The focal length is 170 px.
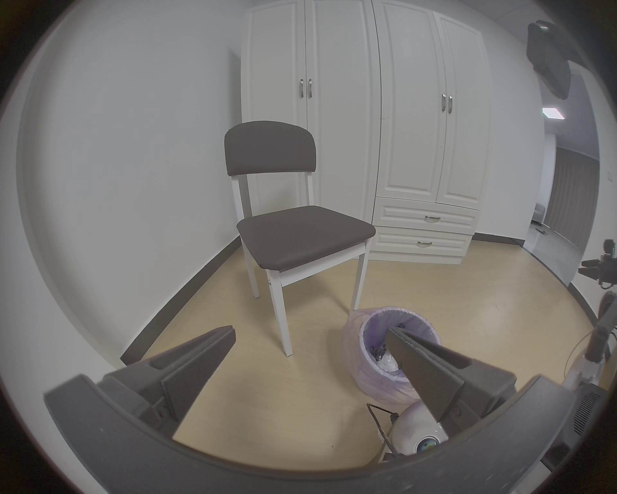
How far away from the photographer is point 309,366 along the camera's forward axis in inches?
20.64

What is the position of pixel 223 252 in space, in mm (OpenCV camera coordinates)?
(-602, 33, 1109)

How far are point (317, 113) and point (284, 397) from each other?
126.0cm

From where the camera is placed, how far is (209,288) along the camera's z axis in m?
0.888

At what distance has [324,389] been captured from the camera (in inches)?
17.53

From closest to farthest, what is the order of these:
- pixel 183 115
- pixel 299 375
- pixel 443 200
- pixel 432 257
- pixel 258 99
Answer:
pixel 299 375 < pixel 183 115 < pixel 258 99 < pixel 443 200 < pixel 432 257

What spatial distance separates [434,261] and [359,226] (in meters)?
0.951

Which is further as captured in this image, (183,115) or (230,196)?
(230,196)

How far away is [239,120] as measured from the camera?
1071mm

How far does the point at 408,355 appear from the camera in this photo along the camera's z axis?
0.060m

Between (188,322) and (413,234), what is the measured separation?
1.390 m

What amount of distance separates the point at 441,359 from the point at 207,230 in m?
1.139

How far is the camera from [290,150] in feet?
2.026

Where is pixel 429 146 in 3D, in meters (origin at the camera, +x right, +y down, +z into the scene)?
(0.684, -0.570, 0.715)

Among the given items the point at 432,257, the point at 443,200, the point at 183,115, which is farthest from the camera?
the point at 432,257

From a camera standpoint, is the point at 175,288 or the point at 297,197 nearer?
the point at 175,288

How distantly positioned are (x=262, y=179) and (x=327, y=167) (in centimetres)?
40.2

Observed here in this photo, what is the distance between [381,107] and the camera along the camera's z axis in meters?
0.674

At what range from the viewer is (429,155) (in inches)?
29.19

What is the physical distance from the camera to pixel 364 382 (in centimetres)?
35.4

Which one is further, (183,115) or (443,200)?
(443,200)

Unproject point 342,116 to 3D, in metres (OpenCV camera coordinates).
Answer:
(0.181, -0.699, 0.736)

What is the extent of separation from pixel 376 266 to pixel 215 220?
111.5 cm
